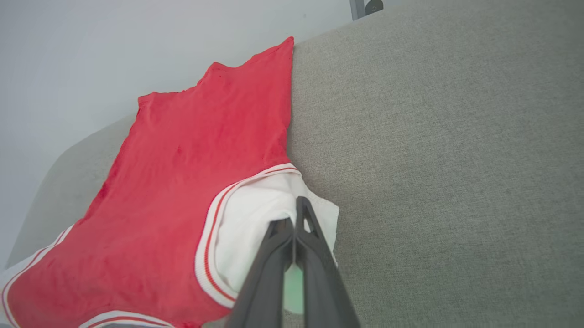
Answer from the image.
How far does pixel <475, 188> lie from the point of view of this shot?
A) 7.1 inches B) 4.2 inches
A
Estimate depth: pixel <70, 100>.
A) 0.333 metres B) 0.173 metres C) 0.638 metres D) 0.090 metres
C
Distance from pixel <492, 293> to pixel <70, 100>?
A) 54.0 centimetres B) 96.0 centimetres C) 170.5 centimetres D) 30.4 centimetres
B
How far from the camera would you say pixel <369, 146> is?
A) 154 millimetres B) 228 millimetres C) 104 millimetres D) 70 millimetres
B
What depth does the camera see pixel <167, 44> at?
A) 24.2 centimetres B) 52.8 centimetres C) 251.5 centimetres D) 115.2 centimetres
B
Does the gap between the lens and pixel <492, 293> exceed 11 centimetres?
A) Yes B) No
A
